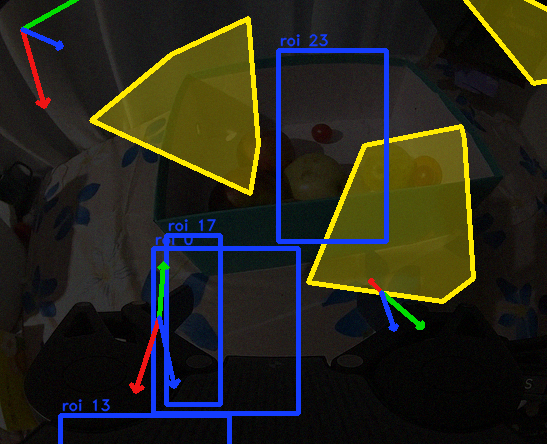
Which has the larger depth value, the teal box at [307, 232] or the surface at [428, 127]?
Of the pair the teal box at [307, 232] and the surface at [428, 127], the one farther out is the surface at [428, 127].
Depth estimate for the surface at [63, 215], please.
The distance between the lens and the surface at [63, 215] is 300 millimeters.
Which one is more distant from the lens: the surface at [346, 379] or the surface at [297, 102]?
Checking the surface at [346, 379] against the surface at [297, 102], the farther from the camera turns out to be the surface at [297, 102].
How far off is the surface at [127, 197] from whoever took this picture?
The scene depth at the surface at [127, 197] is 301 millimeters.
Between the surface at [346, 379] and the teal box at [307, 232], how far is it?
The distance from the teal box at [307, 232] to the surface at [346, 379] is 134 millimeters.
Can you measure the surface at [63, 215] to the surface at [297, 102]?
The surface at [297, 102] lies at a distance from the surface at [63, 215] of about 389 millimeters.
